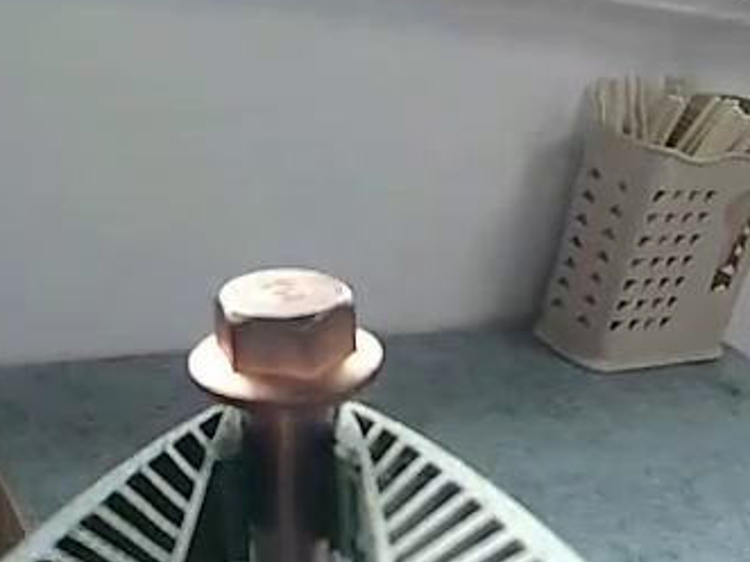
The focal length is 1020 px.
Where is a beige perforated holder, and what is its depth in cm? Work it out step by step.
Pixel: (665, 230)
Edges: (630, 367), (687, 157)
Size in pixels = sqrt((687 - 630)**2 + (367 - 157)**2) = 218 px
True size ~ 15.5 cm
Distance = focal length * true size / size in pixels = 1020 * 15.5 / 218 = 72.5 cm
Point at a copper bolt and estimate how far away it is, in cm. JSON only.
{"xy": [286, 354], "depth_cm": 11.3}
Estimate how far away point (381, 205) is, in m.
0.629
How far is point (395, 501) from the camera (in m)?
0.107
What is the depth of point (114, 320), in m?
0.567
